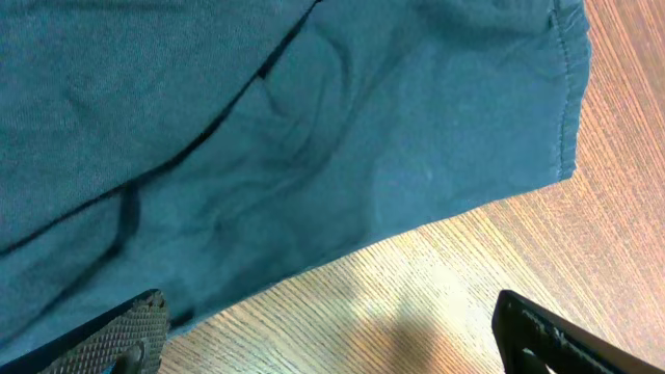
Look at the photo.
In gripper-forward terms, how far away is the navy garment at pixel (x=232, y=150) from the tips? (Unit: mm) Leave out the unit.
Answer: 34
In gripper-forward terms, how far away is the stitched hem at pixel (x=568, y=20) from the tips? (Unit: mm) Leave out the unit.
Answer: 117
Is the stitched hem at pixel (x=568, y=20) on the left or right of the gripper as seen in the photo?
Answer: right
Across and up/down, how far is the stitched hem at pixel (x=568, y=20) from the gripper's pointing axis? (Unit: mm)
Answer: right: 119 / up: 74
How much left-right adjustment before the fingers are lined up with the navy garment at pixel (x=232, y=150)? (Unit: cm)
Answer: left: 3.2
